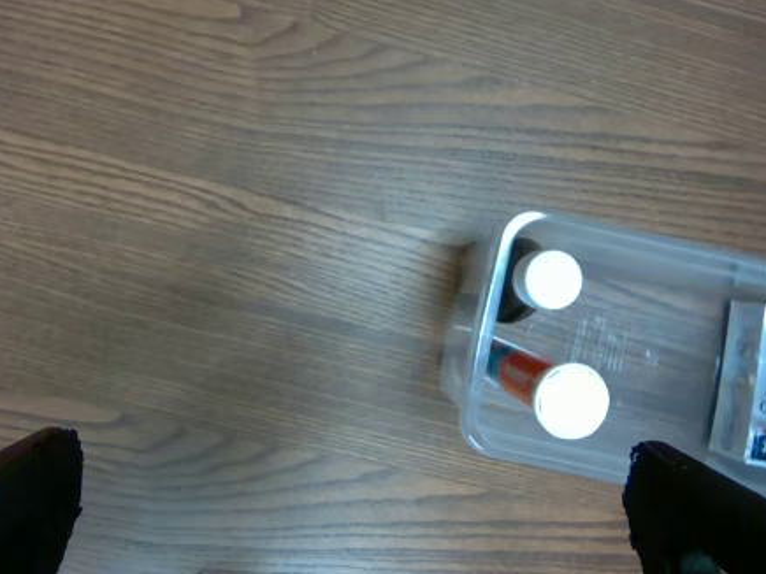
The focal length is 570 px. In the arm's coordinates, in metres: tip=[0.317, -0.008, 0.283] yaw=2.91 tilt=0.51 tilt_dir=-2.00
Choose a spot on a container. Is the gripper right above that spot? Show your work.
Container: pixel (640, 327)
Spot straight below the gripper: (302, 327)
Gap right in the picture ≈ 0.240 m
Gap up in the picture ≈ 0.000 m
Picture right, in the arm's axes = (cos(yaw), sin(yaw)) = (cos(2.91), sin(2.91)) = (-0.973, 0.230)
Picture up, in the arm's axes = (-sin(yaw), cos(yaw)) = (-0.230, -0.973)
Move = gap right × picture right + gap up × picture up = 0.240 × (-0.973, 0.230) + 0.000 × (-0.230, -0.973) = (-0.234, 0.055) m
New position = tip + move = (0.317, -0.008) + (-0.234, 0.055) = (0.083, 0.047) m
Length of the move = √((-0.234)² + 0.055²) = 0.240 m
Lined up (within 0.02 m)? 0.240 ≥ 0.02, so no
